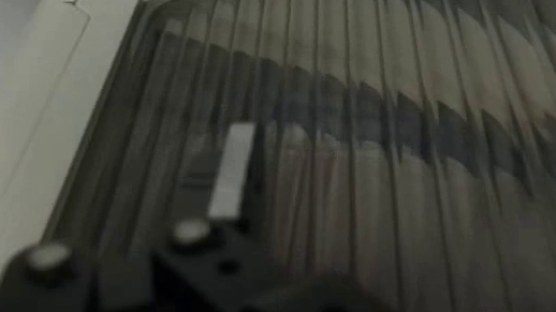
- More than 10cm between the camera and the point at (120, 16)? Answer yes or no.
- Yes.
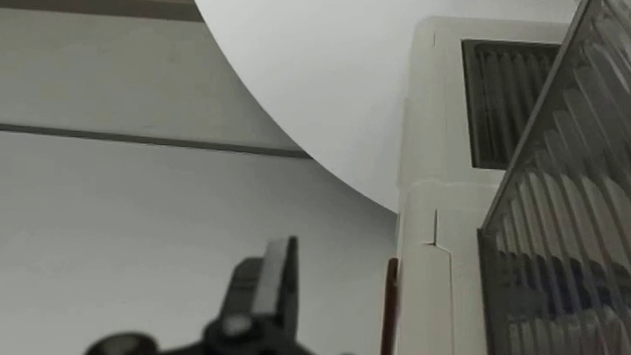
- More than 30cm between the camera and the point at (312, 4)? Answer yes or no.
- Yes.
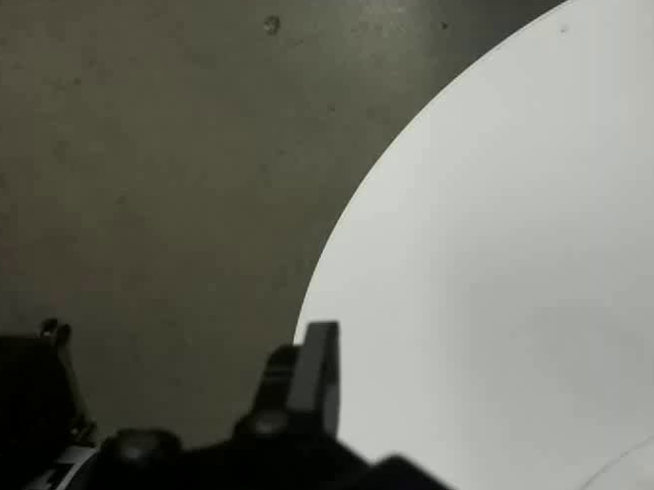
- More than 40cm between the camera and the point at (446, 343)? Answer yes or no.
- Yes.
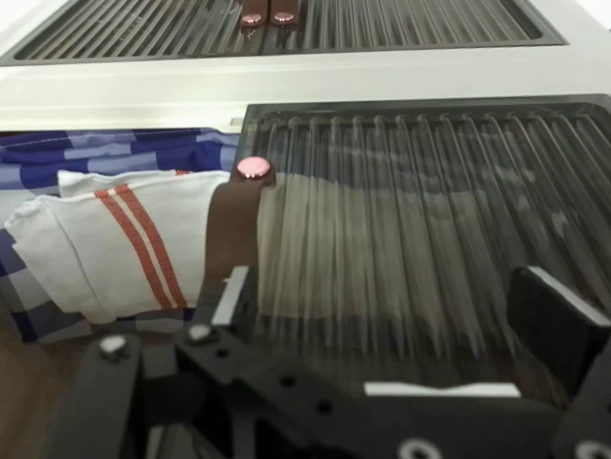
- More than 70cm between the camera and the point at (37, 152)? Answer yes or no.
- No.
